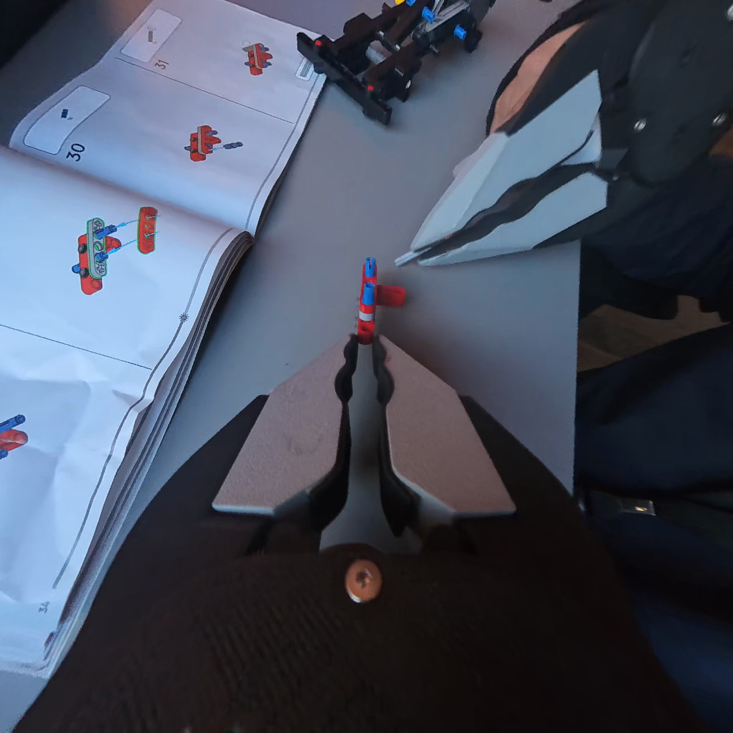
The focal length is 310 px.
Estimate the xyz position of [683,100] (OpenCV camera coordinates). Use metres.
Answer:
(0.144, -0.121, 0.140)

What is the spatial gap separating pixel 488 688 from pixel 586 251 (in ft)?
1.219

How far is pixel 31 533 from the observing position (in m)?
0.110

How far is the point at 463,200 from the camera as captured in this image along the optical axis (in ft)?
0.513

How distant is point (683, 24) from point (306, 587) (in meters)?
0.233

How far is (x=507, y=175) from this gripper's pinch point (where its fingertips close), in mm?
105

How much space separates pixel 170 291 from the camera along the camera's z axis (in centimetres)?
13.5

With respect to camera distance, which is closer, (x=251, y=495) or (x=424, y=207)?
(x=251, y=495)

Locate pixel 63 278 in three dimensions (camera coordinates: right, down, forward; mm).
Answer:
(-127, -37, 129)

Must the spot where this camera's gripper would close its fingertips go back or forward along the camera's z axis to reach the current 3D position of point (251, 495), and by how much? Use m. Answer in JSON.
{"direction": "back", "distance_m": 0.085}

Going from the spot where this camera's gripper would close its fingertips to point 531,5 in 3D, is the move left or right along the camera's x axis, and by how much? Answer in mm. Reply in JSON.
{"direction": "right", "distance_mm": 176}

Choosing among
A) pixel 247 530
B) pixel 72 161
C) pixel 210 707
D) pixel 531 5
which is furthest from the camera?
pixel 531 5

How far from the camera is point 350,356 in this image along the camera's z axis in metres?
0.126

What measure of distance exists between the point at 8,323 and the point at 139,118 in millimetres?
138

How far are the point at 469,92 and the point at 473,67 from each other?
3.6 centimetres

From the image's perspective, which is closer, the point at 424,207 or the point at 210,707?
the point at 210,707

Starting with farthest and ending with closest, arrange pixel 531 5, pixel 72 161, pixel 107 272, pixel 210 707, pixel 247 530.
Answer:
pixel 531 5 > pixel 72 161 > pixel 107 272 > pixel 247 530 > pixel 210 707

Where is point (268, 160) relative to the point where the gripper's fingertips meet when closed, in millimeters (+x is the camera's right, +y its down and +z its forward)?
(-60, -111, 37)

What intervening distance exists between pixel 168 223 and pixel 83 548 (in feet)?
0.443

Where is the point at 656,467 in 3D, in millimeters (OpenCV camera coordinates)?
(174, 61, 185)

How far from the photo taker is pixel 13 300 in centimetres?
12.6

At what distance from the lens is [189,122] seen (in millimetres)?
187

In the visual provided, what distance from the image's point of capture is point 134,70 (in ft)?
0.630

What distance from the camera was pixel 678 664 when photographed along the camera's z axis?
0.149 meters

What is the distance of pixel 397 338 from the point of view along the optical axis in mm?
174

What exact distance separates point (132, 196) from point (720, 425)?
1.069 ft

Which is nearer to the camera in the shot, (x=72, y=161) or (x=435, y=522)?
(x=435, y=522)
